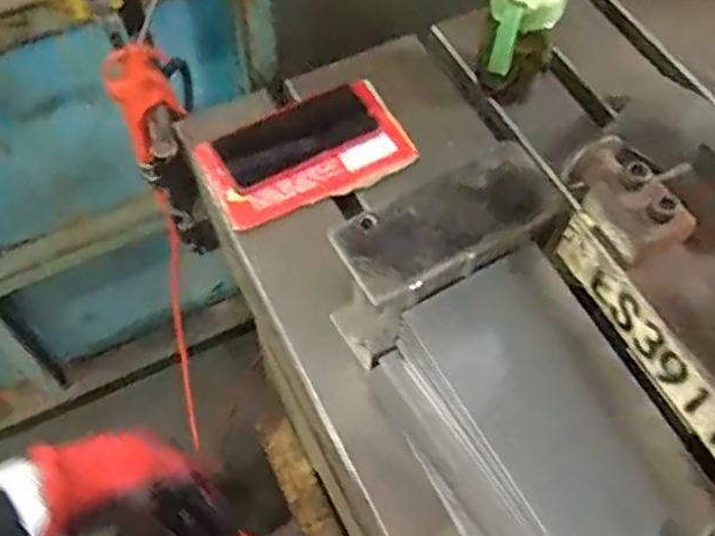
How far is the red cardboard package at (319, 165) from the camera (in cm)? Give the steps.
Endpoints: (210, 190), (397, 119)
Actual span ≈ 19.9 cm
Span in the image = √((397 - 210)² + (190 - 119)²) = 200 px
Focal length ≈ 690 px
Depth = focal length × actual span / span in the image = 690 × 19.9 / 200 = 68.7 cm
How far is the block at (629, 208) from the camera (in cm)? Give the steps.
Endpoints: (605, 134), (678, 243)
Actual span ≈ 8.9 cm
Span in the image = √((678 - 605)² + (243 - 134)²) = 131 px
Depth = focal length × actual span / span in the image = 690 × 8.9 / 131 = 46.9 cm
